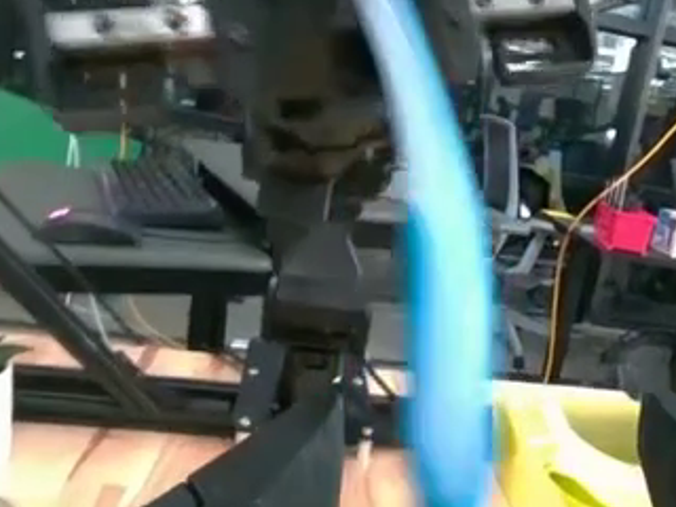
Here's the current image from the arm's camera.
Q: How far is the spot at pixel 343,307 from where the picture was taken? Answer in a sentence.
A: That's 59 centimeters.
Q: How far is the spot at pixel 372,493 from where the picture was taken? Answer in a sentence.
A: That's 55 centimeters.
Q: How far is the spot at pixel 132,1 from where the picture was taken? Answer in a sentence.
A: That's 22 centimeters.
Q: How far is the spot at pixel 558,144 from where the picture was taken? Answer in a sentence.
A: That's 342 centimeters.
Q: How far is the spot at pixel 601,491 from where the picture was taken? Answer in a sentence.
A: That's 52 centimeters.
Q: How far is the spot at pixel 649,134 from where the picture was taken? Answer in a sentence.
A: That's 340 centimeters.
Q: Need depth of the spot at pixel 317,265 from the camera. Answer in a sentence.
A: The camera is 60 centimeters from the spot at pixel 317,265.
